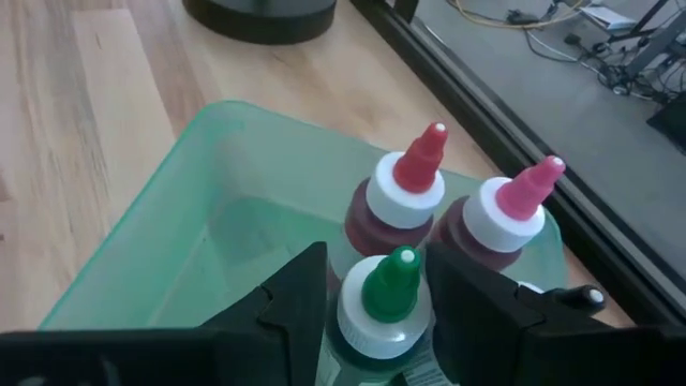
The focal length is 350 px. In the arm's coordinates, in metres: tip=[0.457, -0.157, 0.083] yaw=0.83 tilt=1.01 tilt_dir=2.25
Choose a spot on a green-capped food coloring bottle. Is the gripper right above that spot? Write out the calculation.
Green-capped food coloring bottle: pixel (387, 295)
Spot straight below the gripper: (377, 253)
Error right in the picture ~ -0.001 m
Error up in the picture ~ -0.017 m
Picture right, in the arm's axes = (cos(yaw), sin(yaw)) = (cos(0.83), sin(0.83)) = (0.675, 0.738)
Picture up, in the arm's axes = (-sin(yaw), cos(yaw)) = (-0.738, 0.675)
Move = error right * picture right + error up * picture up = -0.001 * (0.675, 0.738) + (-0.017) * (-0.738, 0.675) = (0.012, -0.012) m
New position = tip + move = (0.457, -0.157) + (0.012, -0.012) = (0.469, -0.169) m
Distance to move = sqrt(0.012**2 + (-0.012)**2) = 0.017 m
Lined up (within 0.02 m)? 0.017 < 0.02, so yes
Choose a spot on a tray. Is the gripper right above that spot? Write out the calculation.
Tray: pixel (204, 214)
Spot straight below the gripper: (377, 253)
Error right in the picture ~ -0.073 m
Error up in the picture ~ 0.059 m
Picture right, in the arm's axes = (cos(yaw), sin(yaw)) = (cos(0.83), sin(0.83)) = (0.675, 0.738)
Picture up, in the arm's axes = (-sin(yaw), cos(yaw)) = (-0.738, 0.675)
Move = error right * picture right + error up * picture up = -0.073 * (0.675, 0.738) + 0.059 * (-0.738, 0.675) = (-0.093, -0.014) m
New position = tip + move = (0.457, -0.157) + (-0.093, -0.014) = (0.364, -0.171) m
Distance to move = sqrt((-0.093)**2 + (-0.014)**2) = 0.094 m
Lined up (within 0.02 m)? 0.094 >= 0.02, so no
